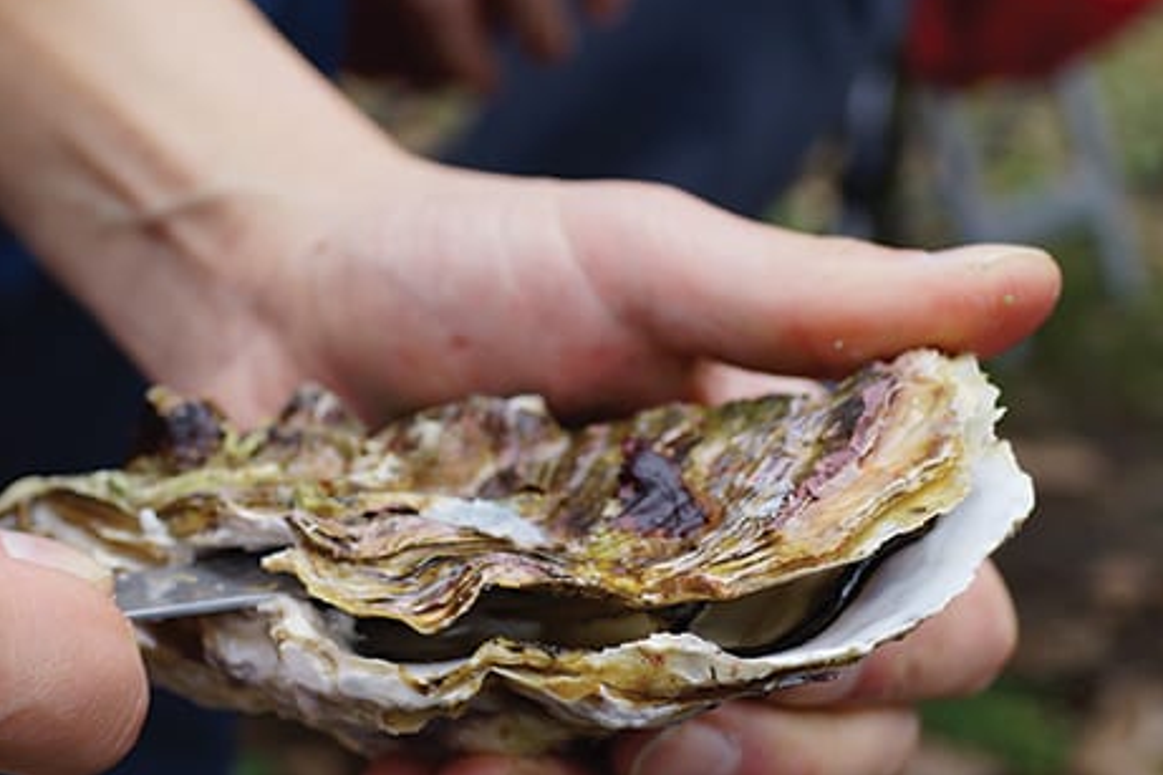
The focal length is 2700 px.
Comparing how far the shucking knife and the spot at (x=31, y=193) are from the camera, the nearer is the shucking knife.
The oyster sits 34.6 cm from the camera.
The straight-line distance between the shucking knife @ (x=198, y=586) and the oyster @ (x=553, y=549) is 4.7 cm.
